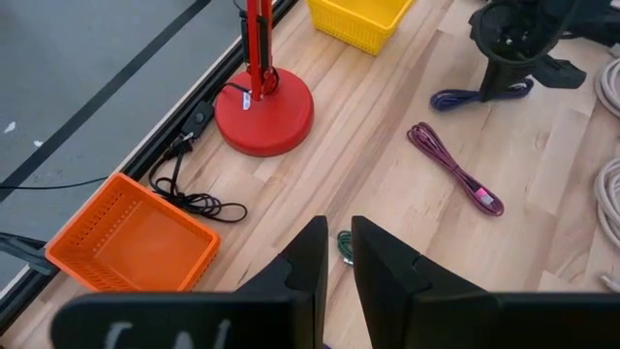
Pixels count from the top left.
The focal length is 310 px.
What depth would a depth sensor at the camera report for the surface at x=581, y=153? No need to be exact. about 18in
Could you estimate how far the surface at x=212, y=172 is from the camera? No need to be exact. about 18in
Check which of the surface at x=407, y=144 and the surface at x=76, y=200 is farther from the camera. the surface at x=76, y=200
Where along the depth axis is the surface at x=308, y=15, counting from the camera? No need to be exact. about 22in
